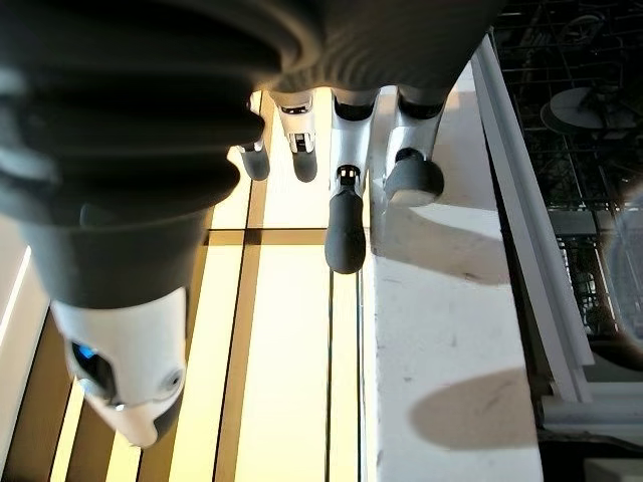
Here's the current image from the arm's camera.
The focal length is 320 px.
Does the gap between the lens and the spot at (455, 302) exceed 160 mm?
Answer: no
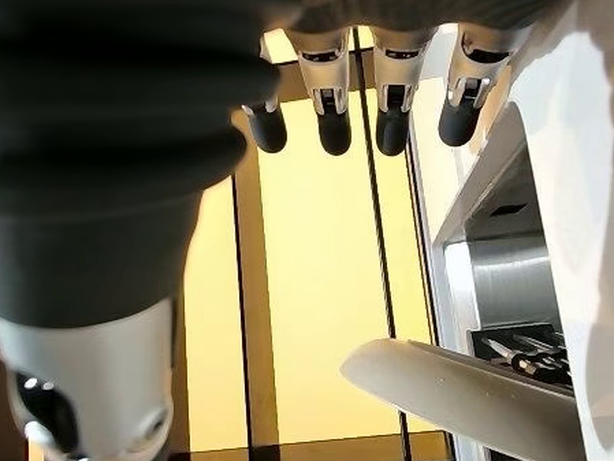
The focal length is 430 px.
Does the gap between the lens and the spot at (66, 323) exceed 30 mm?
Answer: yes
